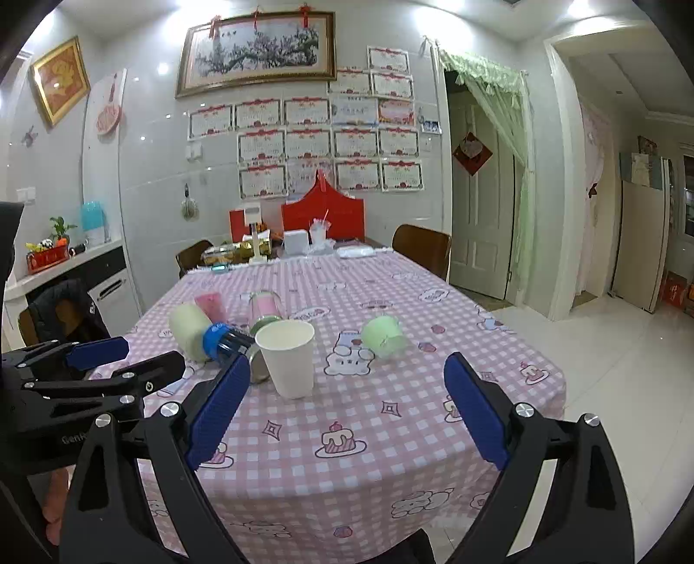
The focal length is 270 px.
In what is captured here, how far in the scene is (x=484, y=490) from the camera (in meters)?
0.257

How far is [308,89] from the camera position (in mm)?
1238

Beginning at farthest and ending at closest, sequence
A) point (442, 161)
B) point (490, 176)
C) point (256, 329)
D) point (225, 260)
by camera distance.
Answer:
point (490, 176)
point (442, 161)
point (225, 260)
point (256, 329)

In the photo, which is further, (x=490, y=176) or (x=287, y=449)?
(x=490, y=176)

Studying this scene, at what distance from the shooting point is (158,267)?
4.471 ft

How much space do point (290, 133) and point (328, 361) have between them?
1.345 metres

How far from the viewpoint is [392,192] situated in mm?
1543

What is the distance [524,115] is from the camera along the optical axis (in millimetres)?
1511

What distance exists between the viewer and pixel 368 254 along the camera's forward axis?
100.3 cm

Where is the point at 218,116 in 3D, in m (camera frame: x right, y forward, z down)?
(-0.722, 1.177, -0.941)

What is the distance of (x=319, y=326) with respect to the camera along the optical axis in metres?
0.509

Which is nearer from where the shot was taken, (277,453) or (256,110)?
(277,453)

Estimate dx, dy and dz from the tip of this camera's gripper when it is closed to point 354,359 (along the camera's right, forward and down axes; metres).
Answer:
(0.011, 0.275, 0.084)

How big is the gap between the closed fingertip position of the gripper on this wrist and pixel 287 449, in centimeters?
19.4

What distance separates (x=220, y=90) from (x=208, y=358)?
4.971 ft

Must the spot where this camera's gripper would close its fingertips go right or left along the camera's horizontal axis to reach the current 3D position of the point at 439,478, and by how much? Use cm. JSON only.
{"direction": "right", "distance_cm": 10.2}

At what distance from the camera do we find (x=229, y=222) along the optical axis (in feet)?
4.562

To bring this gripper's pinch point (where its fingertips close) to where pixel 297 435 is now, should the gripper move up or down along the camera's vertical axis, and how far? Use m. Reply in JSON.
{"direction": "down", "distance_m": 0.136}

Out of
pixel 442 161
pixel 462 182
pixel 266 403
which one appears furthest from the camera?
pixel 462 182

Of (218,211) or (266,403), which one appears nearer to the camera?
(266,403)

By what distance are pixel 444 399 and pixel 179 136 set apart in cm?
169.9

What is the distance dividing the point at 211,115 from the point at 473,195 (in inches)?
87.88

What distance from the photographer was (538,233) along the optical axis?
1.821 metres

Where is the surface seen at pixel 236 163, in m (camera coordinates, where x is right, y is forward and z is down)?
(-0.609, 1.296, -0.660)

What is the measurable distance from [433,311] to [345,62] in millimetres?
1552

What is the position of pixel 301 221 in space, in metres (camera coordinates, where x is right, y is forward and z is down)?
(-0.220, 1.287, -0.302)

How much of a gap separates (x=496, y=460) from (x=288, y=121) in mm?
1596
